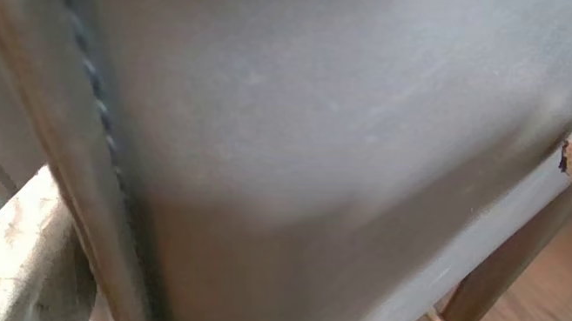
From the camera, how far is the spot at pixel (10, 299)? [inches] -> Around 3.2 in.
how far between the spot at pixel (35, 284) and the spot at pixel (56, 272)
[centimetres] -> ~0.5 cm
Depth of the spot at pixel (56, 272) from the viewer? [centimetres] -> Approximately 9.1 cm.
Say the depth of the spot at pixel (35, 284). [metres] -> The depth is 0.086 m.
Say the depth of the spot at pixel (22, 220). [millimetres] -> About 96 mm from the camera.
